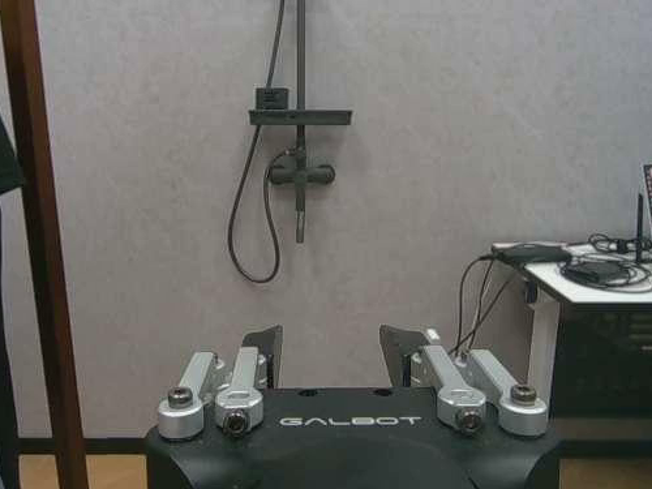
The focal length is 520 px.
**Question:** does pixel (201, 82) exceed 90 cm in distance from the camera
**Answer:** Yes

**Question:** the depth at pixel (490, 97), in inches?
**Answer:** 58.2 in

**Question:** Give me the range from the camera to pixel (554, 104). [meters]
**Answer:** 1.487 m

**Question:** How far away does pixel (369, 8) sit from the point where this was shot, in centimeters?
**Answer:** 141.1 cm

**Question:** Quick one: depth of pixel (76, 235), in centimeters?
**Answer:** 153.8 cm

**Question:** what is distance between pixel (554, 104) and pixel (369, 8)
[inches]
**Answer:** 23.7 in

